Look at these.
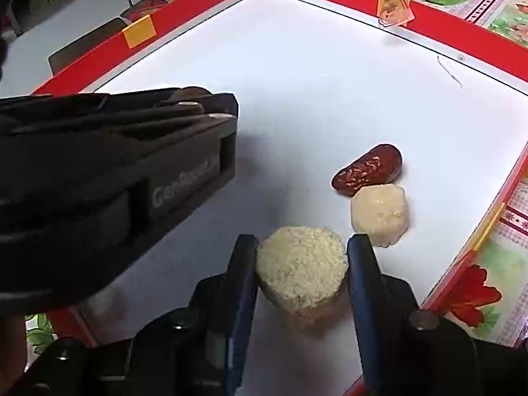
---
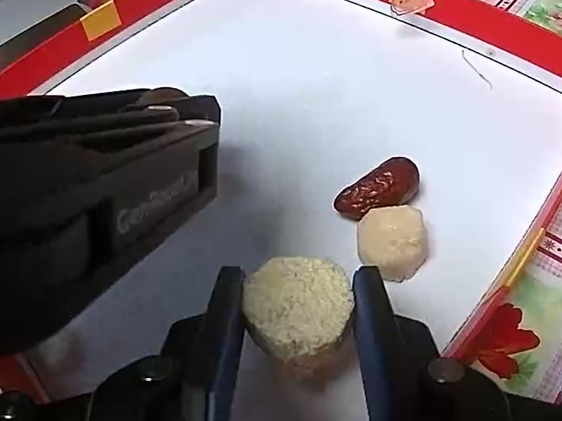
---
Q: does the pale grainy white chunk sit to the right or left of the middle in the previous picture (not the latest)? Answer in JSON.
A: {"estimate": "right"}
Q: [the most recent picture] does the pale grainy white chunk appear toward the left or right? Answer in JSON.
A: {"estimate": "right"}
